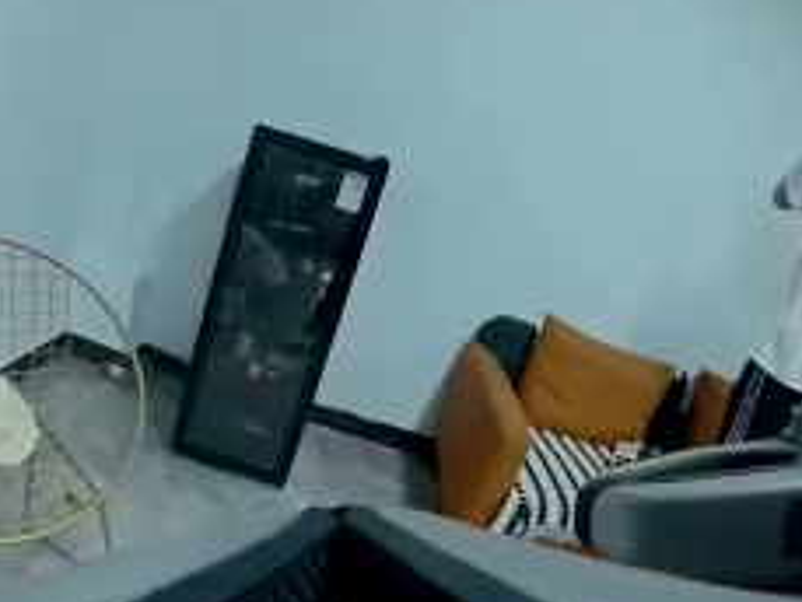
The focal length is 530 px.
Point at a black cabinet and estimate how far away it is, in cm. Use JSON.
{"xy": [288, 302], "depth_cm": 146.9}
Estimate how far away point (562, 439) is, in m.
1.613
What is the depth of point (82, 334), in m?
1.872
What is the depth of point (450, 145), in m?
1.757
